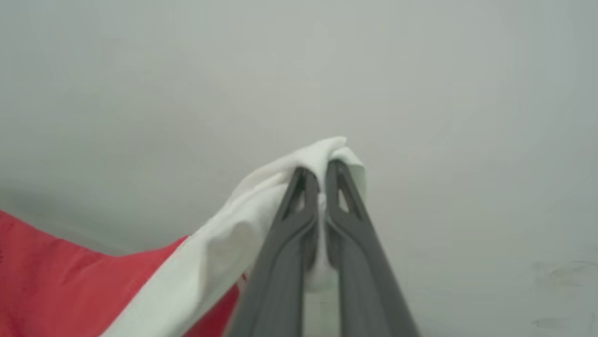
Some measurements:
Which is farther from the spot the photo was taken from, the surface at (45,135) or the surface at (173,137)?
Answer:
The surface at (45,135).
which one closer to camera, the surface at (555,124) or the surface at (50,104)?
Answer:
The surface at (555,124).
Which is closer: the surface at (380,95), the surface at (206,155)?
Answer:
The surface at (380,95).
How far is the surface at (503,153) from where the picture was taken? Answer in cm. No need to be exact. Don't use digits.
Answer:
Forty centimetres.
